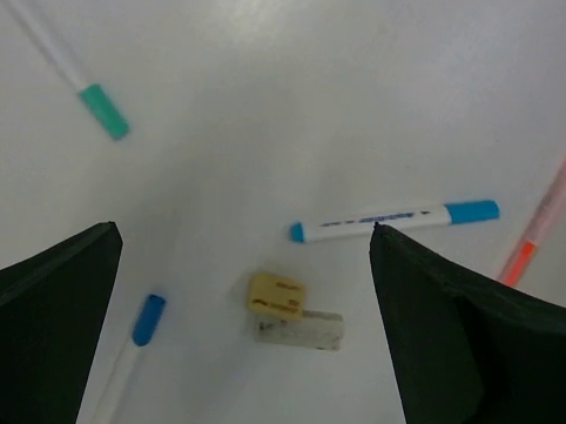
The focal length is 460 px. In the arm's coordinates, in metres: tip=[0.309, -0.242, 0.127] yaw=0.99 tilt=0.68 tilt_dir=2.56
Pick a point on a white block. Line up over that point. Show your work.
White block: pixel (298, 330)
Going straight down, the gripper lands at: (248, 171)
Offset right in the picture ~ 0.030 m
Offset up in the picture ~ -0.098 m
Picture right, in the arm's axes = (cos(yaw), sin(yaw)) = (cos(0.99), sin(0.99)) = (0.549, 0.836)
Picture up, in the arm's axes = (-sin(yaw), cos(yaw)) = (-0.836, 0.549)
Move = offset right * picture right + offset up * picture up = 0.030 * (0.549, 0.836) + (-0.098) * (-0.836, 0.549) = (0.098, -0.029) m
Target = tip + move = (0.309, -0.242) + (0.098, -0.029) = (0.407, -0.271) m
Distance to move = sqrt(0.098**2 + (-0.029)**2) = 0.102 m
Lined up before moving (within 0.02 m)? 0.102 >= 0.02, so no
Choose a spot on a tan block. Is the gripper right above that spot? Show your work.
Tan block: pixel (275, 295)
Going straight down, the gripper lands at: (248, 171)
Offset right in the picture ~ 0.015 m
Offset up in the picture ~ -0.072 m
Picture right, in the arm's axes = (cos(yaw), sin(yaw)) = (cos(0.99), sin(0.99)) = (0.549, 0.836)
Picture up, in the arm's axes = (-sin(yaw), cos(yaw)) = (-0.836, 0.549)
Move = offset right * picture right + offset up * picture up = 0.015 * (0.549, 0.836) + (-0.072) * (-0.836, 0.549) = (0.068, -0.027) m
Target = tip + move = (0.309, -0.242) + (0.068, -0.027) = (0.377, -0.269) m
Distance to move = sqrt(0.068**2 + (-0.027)**2) = 0.073 m
Lined up (within 0.02 m)? 0.073 >= 0.02, so no
